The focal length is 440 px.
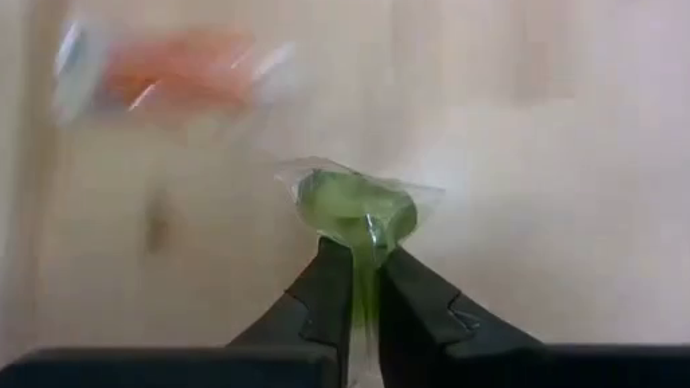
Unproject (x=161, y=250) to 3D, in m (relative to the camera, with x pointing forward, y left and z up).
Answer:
(0.135, 0.058, -0.018)

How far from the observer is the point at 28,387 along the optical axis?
0.04m

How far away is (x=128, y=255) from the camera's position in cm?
13.4

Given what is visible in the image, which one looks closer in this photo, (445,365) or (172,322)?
(445,365)

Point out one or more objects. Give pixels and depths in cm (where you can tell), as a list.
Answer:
- table [559, 136]: 14.4 cm
- clear-wrapped green candy [356, 207]

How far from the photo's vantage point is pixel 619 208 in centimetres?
14.3

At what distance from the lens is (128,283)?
133 mm

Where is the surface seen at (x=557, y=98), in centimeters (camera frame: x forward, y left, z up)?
(14.5, -6.9, 3.1)

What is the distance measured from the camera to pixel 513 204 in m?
0.14

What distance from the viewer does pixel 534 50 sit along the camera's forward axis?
14.6cm

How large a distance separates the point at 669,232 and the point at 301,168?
11.8 centimetres

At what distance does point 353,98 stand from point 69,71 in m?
0.10

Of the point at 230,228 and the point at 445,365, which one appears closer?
the point at 445,365

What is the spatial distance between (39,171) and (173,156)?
0.04 m

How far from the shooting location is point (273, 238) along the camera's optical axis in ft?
0.45

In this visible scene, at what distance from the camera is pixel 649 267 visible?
0.464 feet

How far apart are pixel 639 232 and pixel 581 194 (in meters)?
0.02

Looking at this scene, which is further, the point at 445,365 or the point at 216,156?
the point at 216,156
